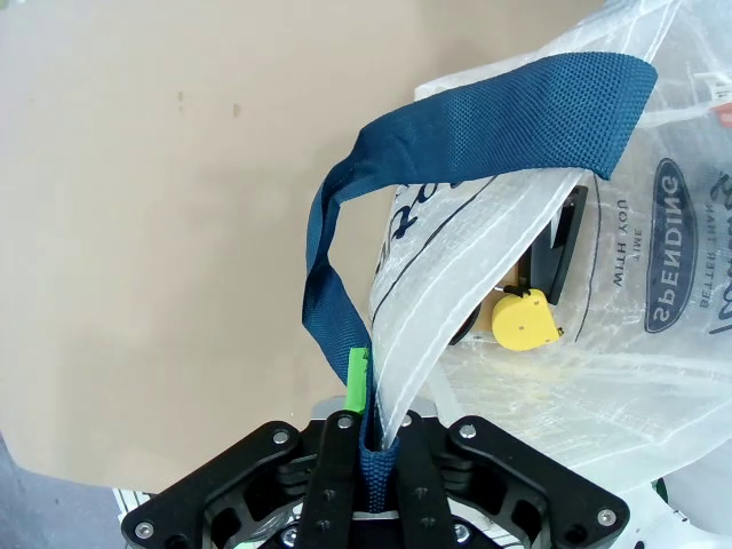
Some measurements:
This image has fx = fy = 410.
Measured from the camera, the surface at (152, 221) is 35.4 centimeters away.
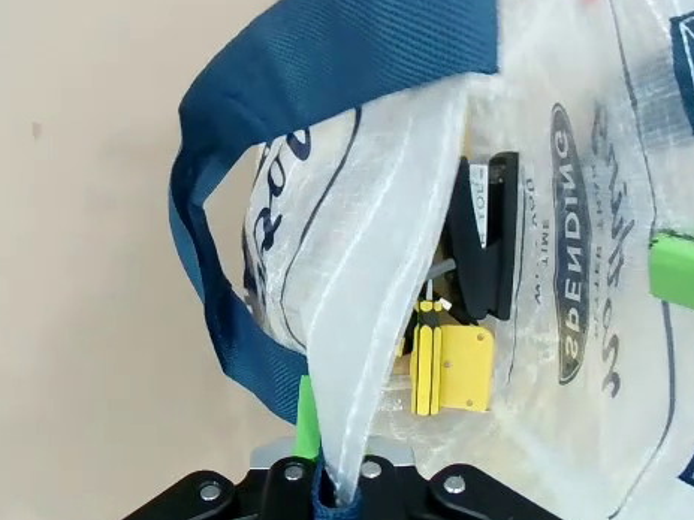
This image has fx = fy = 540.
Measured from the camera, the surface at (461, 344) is 34.8 centimeters away.
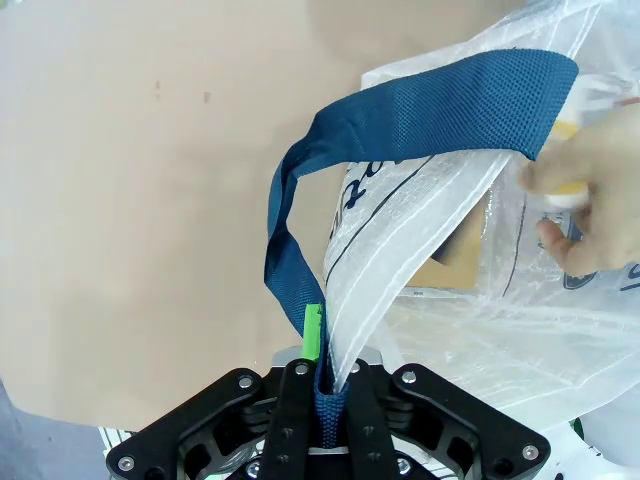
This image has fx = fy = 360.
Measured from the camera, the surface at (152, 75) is 33.6 centimeters away.
